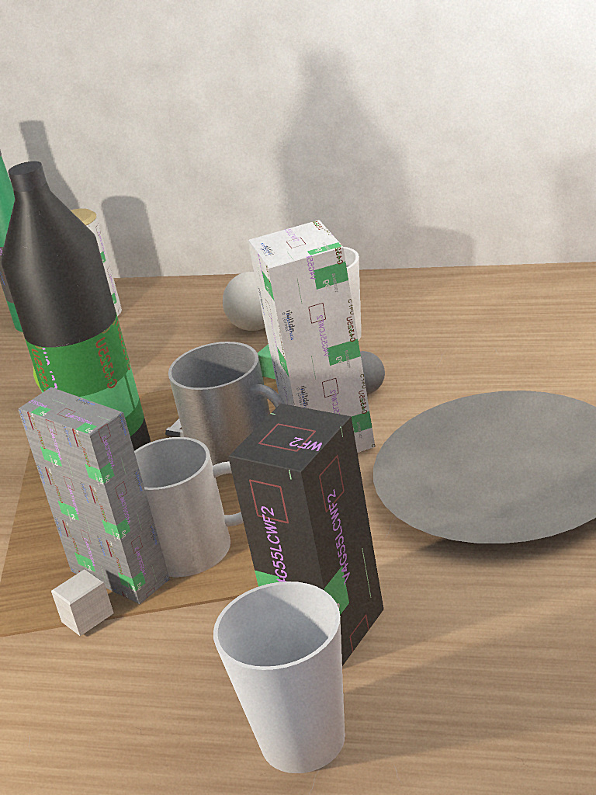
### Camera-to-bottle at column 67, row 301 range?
about 1.150 m

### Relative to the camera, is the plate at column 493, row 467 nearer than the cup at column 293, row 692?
no

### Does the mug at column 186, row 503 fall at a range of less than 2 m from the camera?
yes

